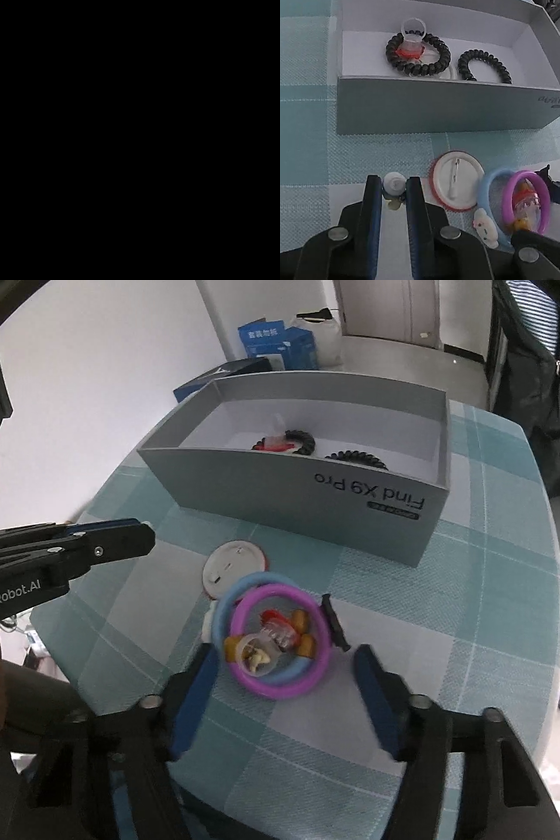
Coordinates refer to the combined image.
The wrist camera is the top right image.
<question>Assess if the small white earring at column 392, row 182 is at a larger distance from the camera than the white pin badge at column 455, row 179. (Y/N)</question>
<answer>N</answer>
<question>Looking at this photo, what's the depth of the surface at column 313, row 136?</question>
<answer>roughly 15.2 centimeters</answer>
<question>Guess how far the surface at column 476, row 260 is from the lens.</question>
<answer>roughly 6.7 centimeters</answer>
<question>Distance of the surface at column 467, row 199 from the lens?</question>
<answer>roughly 16.7 centimeters</answer>
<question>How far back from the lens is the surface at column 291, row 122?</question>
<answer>roughly 15.0 centimeters</answer>
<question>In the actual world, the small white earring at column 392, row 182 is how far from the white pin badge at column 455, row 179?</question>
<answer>roughly 5.9 centimeters</answer>
